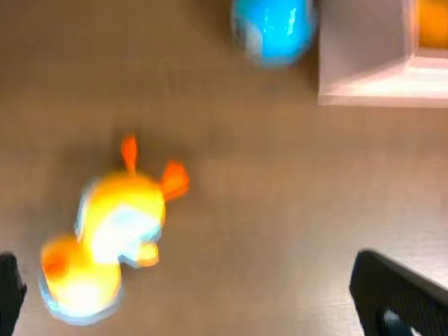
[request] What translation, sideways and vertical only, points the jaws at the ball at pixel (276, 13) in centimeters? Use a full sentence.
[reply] The sideways and vertical offset from the gripper's axis to the ball at pixel (276, 13) is 5.5 centimeters right and 5.2 centimeters up.
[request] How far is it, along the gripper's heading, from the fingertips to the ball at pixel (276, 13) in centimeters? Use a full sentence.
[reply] Moving straight along its axis, the tool tip reaches the level of the ball at pixel (276, 13) after 16.2 centimeters.
